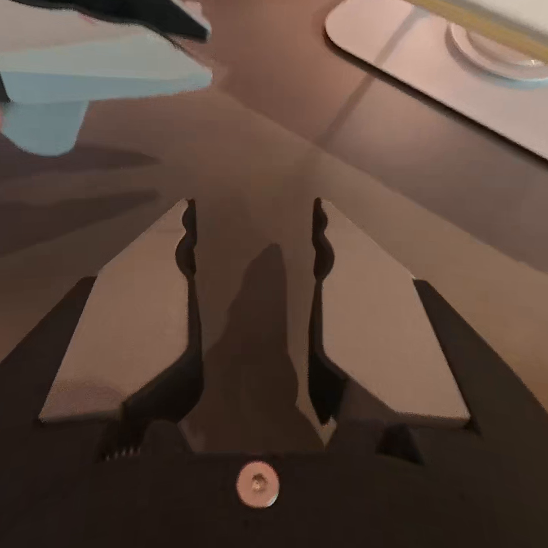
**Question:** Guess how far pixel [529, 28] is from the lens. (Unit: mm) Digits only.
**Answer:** 129

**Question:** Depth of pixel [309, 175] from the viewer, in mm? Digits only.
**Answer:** 203

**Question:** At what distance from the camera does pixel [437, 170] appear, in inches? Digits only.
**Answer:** 8.3

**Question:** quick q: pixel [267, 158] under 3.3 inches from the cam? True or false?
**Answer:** False.

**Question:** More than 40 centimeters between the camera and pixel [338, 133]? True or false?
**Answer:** False.

